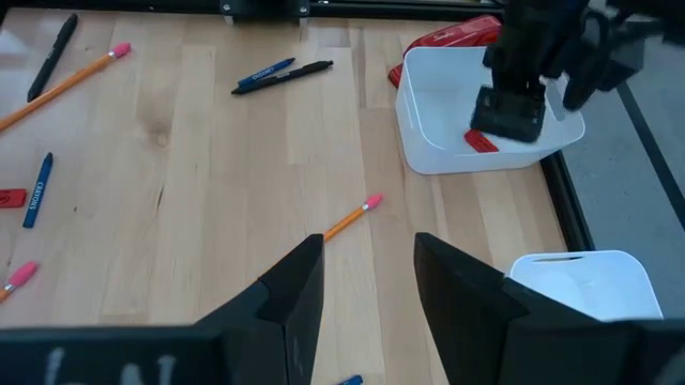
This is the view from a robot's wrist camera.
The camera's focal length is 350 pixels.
Q: Is the wider white bin at (445, 74) sitting left or right of the fingertips?
(A) right (B) left
A: (A)
Q: From fingertips to the blue pen at (39, 191), what's the distance?
(A) 91.3 cm (B) 389.3 cm (C) 188.5 cm (D) 44.2 cm
A: (D)
Q: Please report the distance between the lens and the wider white bin at (445, 74).
(A) 67.2 cm (B) 45.9 cm (C) 98.5 cm
A: (B)
Q: To have my jaws aim straight at the wider white bin at (445, 74), which way in my camera view: up or down?
(A) down (B) up
A: (B)
